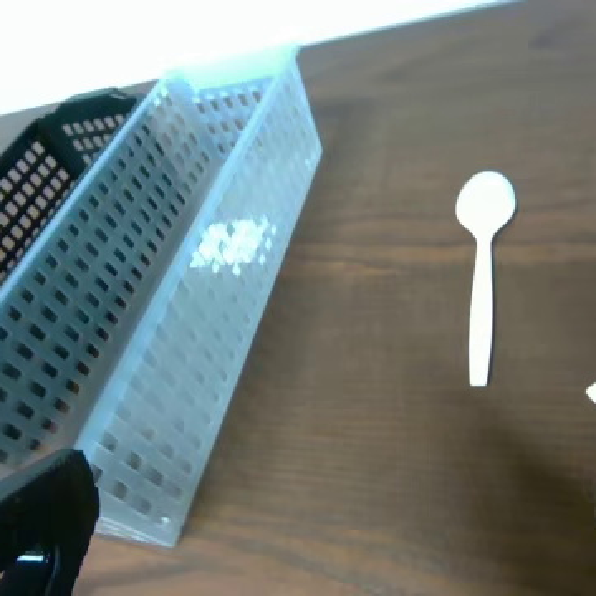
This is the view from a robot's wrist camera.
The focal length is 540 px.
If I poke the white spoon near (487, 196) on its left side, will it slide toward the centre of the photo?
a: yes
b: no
b
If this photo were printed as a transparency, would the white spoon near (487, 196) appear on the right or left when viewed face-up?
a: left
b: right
b
